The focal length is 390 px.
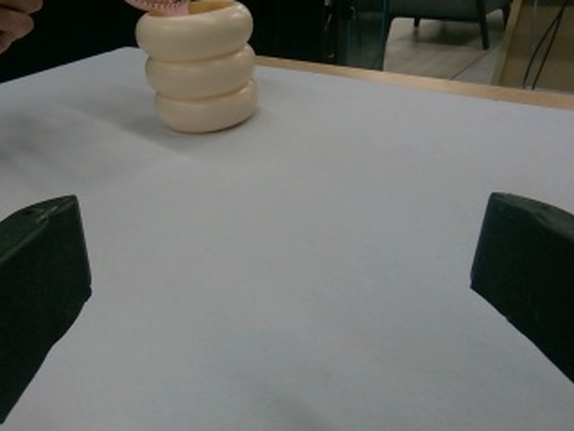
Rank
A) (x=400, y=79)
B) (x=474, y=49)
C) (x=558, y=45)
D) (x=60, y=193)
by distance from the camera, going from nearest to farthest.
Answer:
1. (x=60, y=193)
2. (x=400, y=79)
3. (x=558, y=45)
4. (x=474, y=49)

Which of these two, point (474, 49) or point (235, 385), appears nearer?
point (235, 385)

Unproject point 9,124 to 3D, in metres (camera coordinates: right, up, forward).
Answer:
(-0.306, 0.100, 0.403)

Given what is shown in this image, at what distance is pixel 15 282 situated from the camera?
62 mm

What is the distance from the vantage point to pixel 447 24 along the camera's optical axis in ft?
12.09

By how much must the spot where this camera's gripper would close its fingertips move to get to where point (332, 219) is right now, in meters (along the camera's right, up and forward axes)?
(0.029, 0.004, 0.132)

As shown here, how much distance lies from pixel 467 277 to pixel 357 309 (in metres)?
0.06

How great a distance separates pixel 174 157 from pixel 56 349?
18.9cm

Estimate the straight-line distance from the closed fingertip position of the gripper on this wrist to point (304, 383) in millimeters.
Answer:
76

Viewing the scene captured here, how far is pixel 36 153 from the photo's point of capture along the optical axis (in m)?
0.34

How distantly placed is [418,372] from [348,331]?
0.105ft

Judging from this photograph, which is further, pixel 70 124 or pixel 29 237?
pixel 70 124

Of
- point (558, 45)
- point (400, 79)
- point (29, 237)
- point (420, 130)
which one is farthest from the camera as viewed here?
point (558, 45)

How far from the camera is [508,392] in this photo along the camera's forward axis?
0.15 meters

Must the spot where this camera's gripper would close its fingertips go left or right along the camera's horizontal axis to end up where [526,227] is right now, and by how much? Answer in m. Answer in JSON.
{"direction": "right", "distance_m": 0.048}

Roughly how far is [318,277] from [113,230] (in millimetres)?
136

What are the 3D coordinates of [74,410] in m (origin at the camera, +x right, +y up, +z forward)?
(-0.085, -0.078, 0.148)

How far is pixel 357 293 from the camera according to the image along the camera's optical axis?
0.640 ft

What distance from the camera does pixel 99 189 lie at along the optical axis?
0.936 feet

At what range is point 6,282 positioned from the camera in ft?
0.20

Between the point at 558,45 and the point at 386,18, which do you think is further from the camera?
the point at 386,18

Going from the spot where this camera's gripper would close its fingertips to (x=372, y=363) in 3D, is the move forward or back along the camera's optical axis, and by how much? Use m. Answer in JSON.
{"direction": "forward", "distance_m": 0.051}

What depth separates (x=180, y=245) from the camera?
23.0cm

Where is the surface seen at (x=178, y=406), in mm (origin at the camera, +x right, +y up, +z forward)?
(-43, -75, 150)

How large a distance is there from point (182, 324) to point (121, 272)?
57mm

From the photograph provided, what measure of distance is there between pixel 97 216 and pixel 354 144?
0.20 metres

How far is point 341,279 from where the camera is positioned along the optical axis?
0.668 ft
